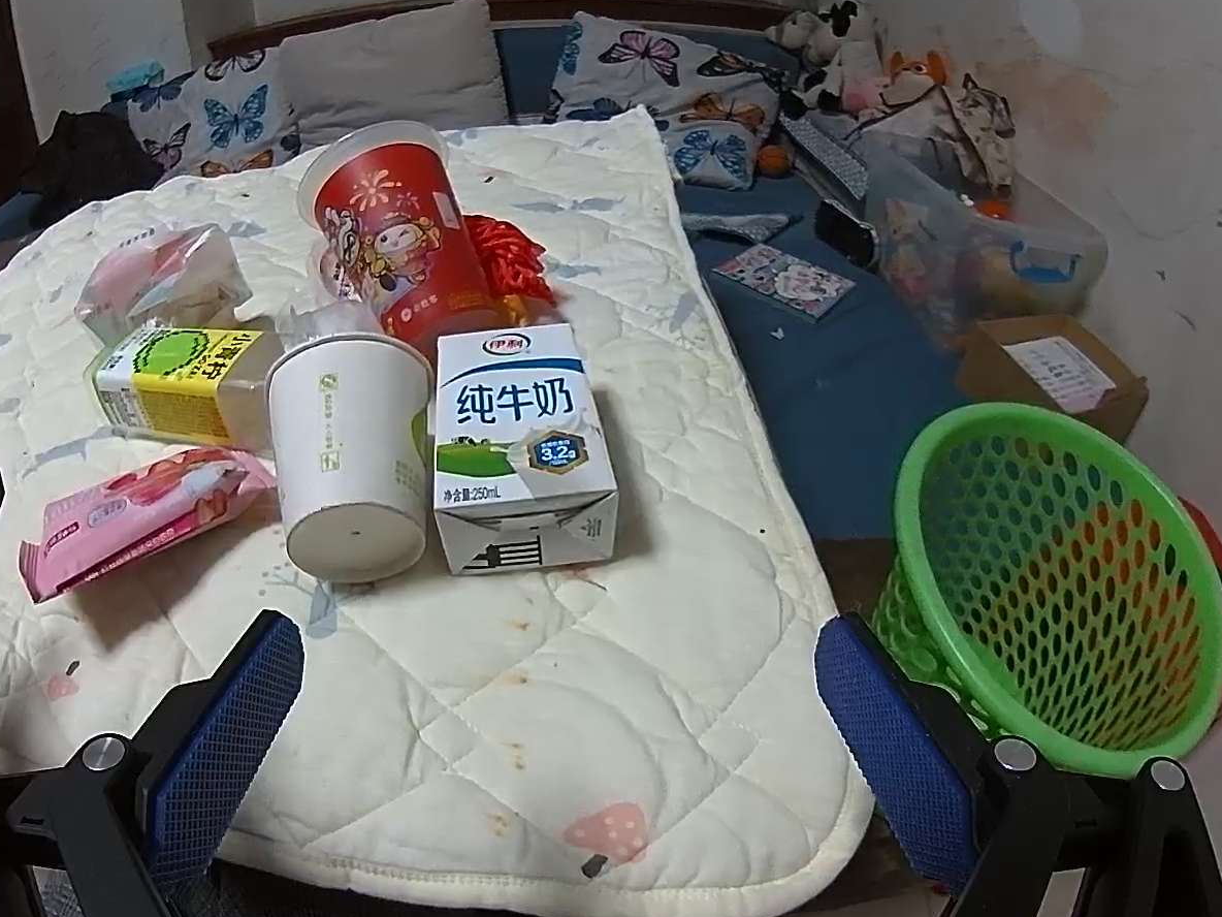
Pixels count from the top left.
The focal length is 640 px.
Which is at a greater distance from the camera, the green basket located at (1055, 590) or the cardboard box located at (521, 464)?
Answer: green basket
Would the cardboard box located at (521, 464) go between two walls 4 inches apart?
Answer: yep
